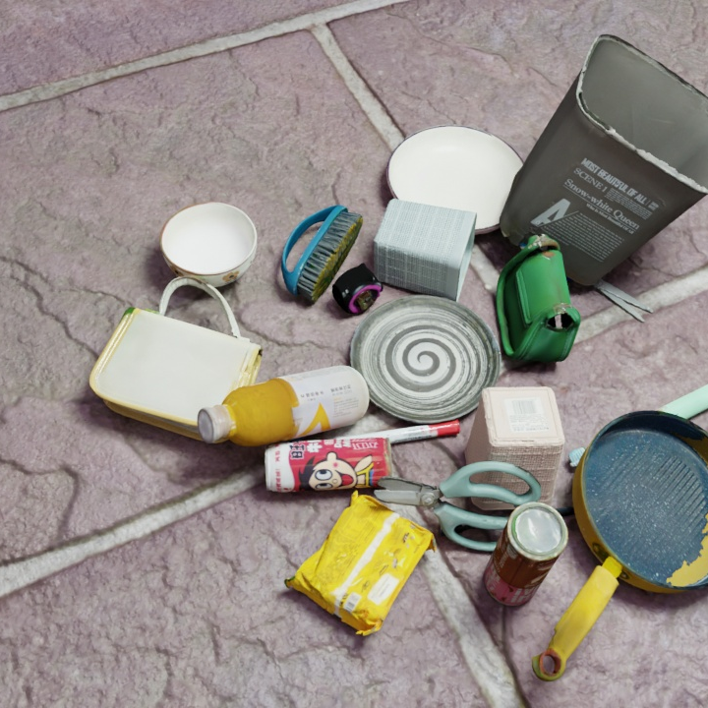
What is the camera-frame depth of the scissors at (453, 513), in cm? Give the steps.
Edges: (378, 480), (495, 546)
True size across the view ≈ 13.7 cm
Apparent size = sqrt((495 - 378)^2 + (546 - 480)^2) = 134 px
Focal length ≈ 900 px
Distance from the camera = focal length * true size / apparent size = 900 * 13.7 / 134 = 92.0 cm
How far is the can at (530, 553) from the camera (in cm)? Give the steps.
Edges: (552, 506), (494, 599)
True size across the view ≈ 10.7 cm
Apparent size = sqrt((552 - 494)^2 + (599 - 506)^2) = 110 px
Distance from the camera = focal length * true size / apparent size = 900 * 10.7 / 110 = 87.5 cm
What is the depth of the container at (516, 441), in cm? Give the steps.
Edges: (508, 387), (508, 509)
True size across the view ≈ 13.0 cm
Apparent size = 509 - 387 = 122 px
Distance from the camera = focal length * true size / apparent size = 900 * 13.0 / 122 = 95.9 cm
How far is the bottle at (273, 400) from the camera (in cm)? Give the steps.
Edges: (198, 427), (368, 389)
True size across the view ≈ 18.5 cm
Apparent size = sqrt((368 - 198)^2 + (427 - 389)^2) = 174 px
Distance from the camera = focal length * true size / apparent size = 900 * 18.5 / 174 = 95.7 cm
